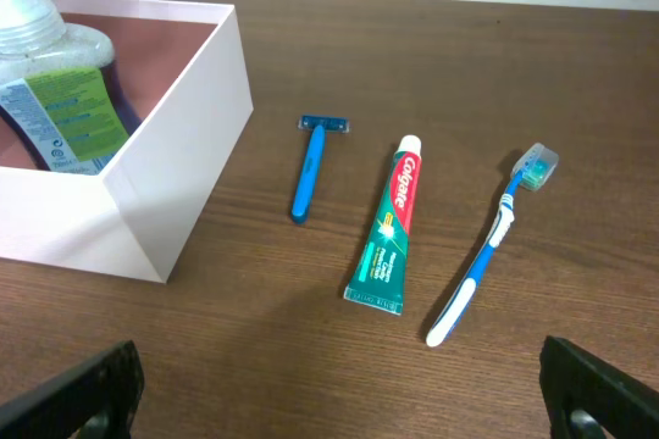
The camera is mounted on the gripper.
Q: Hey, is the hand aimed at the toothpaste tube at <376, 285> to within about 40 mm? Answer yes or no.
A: no
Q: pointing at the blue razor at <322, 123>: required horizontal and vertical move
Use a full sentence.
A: The alignment correction needed for the blue razor at <322, 123> in the end effector's frame is 9 mm left and 4 mm up.
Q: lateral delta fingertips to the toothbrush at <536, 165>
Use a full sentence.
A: In the left-right direction, the toothbrush at <536, 165> is displaced from the claw by 153 mm right.
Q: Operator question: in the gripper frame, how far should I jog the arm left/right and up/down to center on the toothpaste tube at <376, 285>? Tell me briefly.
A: Shift 26 mm right and 63 mm down.
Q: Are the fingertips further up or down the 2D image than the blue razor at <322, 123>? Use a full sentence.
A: In the 2D image, the fingertips appear further down.
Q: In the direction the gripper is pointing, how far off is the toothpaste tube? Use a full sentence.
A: Moving straight along its axis, the tool tip reaches the level of the toothpaste tube after 126 mm.
